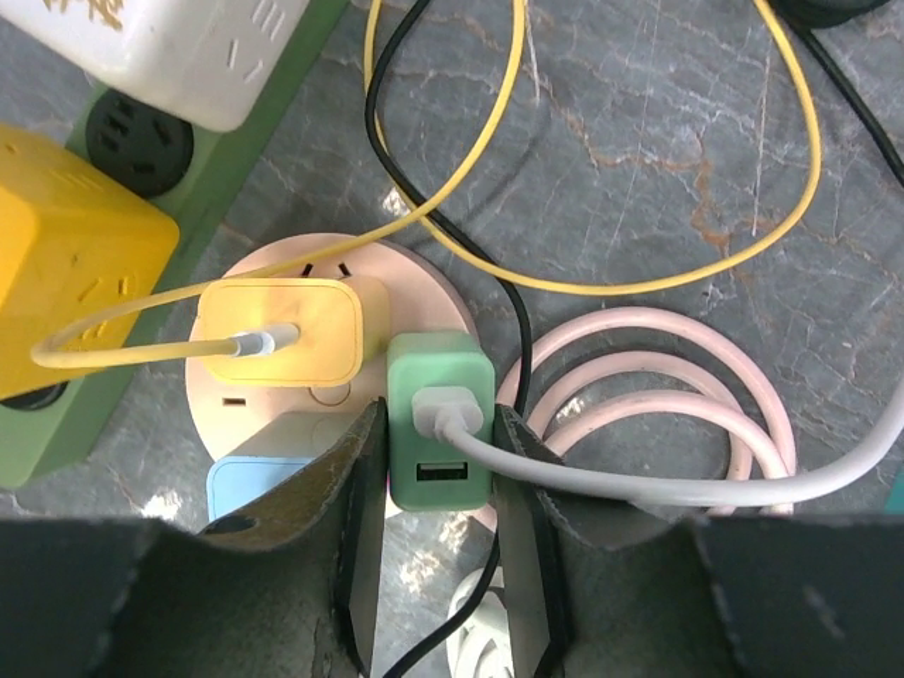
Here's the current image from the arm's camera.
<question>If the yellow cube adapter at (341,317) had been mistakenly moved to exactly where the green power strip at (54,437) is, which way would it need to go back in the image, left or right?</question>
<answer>right</answer>
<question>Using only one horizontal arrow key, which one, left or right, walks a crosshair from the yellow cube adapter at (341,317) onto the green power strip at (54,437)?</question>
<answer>left</answer>
